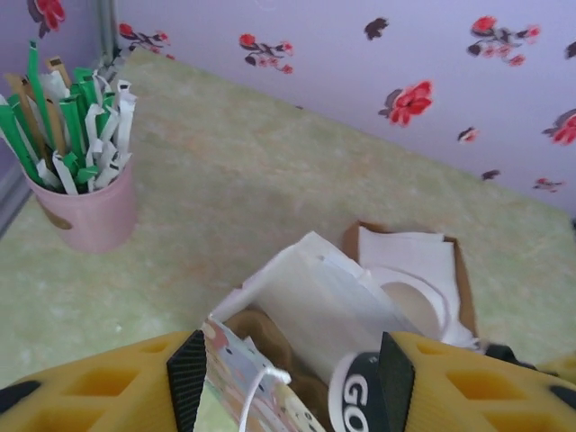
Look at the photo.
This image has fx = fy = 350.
If the hand keeps moving straight where it points, how far until the fingertips are level with the bag near (330,312)? (Unit: centimetres) Round it. Answer: 19 cm
does the gripper need to shift left to line up with the bag near (330,312) Answer: no
